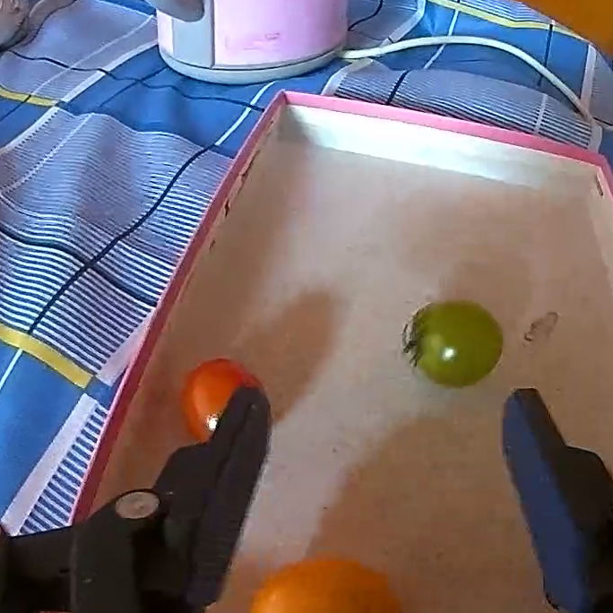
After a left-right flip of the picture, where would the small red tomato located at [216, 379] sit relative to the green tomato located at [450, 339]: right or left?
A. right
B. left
A
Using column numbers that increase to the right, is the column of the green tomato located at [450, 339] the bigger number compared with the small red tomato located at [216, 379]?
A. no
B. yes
B
